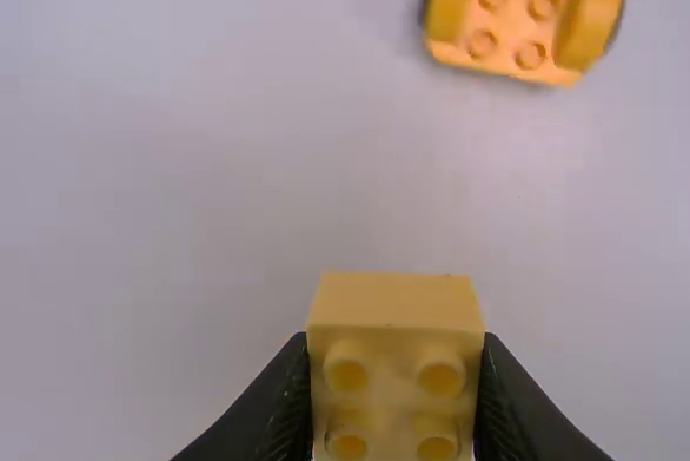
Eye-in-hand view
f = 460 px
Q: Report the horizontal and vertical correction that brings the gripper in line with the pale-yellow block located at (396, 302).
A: Right: 0.1 cm, then up: 1.3 cm
